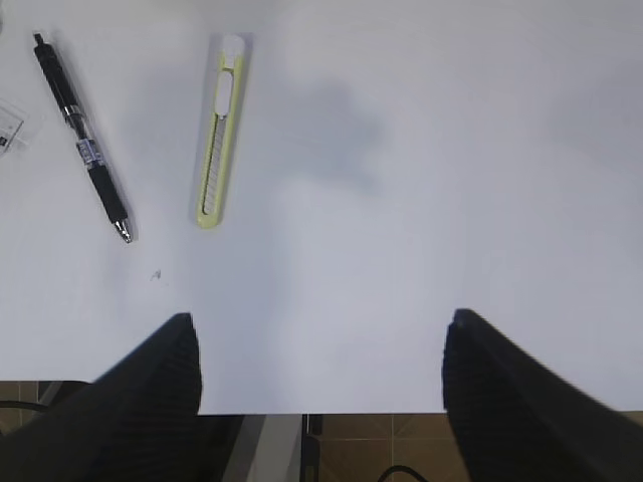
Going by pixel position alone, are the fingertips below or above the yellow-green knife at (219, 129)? below
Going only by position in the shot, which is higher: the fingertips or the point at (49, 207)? the point at (49, 207)
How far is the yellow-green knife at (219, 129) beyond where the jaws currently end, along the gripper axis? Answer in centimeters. 22.3 cm
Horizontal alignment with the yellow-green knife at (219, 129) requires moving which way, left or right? left
